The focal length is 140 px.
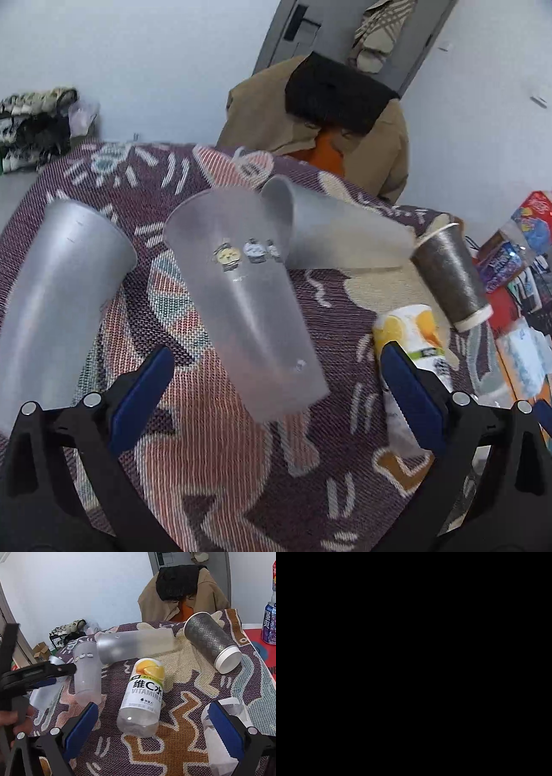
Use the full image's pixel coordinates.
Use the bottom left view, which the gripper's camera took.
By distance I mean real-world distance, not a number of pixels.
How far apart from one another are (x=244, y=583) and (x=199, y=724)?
1459 mm

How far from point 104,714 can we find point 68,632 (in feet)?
5.832

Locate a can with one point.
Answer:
[273, 624]

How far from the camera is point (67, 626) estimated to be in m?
1.731

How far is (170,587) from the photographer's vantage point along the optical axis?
750mm

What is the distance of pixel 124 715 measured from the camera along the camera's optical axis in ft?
0.632

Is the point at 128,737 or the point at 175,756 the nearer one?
the point at 175,756

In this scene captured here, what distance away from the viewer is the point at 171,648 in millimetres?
342

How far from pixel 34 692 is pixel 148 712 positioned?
0.328m

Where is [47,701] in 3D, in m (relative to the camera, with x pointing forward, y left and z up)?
(0.325, 0.255, -0.103)

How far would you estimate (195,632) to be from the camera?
28.7 cm

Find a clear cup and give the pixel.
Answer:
(213, 744)

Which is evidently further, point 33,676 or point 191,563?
point 191,563

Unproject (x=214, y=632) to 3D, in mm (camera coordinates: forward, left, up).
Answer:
(252, -157, 66)

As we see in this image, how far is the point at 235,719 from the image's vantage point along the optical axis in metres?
0.072

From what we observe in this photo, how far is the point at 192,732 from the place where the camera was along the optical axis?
7.52 inches

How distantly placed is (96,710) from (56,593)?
2.112 m

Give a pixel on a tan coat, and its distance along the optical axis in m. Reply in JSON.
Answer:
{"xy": [210, 594], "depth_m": 0.576}

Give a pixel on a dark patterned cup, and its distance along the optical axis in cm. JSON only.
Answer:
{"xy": [212, 642], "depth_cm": 24.7}

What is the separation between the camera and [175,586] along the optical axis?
2.383 feet
